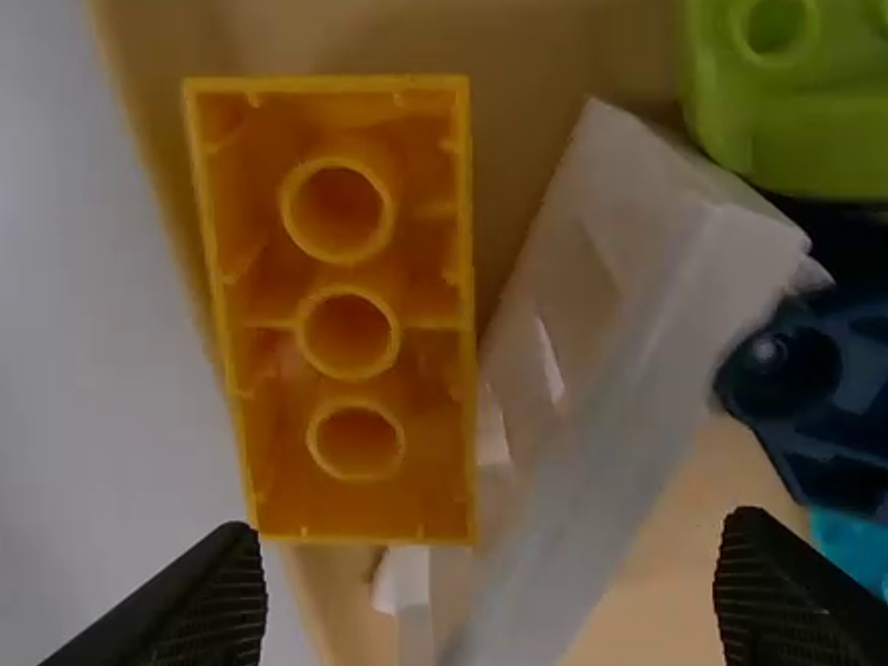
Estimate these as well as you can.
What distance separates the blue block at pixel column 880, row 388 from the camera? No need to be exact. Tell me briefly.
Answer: 4 in from the camera.
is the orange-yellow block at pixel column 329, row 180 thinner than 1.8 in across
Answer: Yep.
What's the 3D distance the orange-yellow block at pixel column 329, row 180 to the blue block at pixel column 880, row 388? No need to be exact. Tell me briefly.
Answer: About 3 in, straight-line.
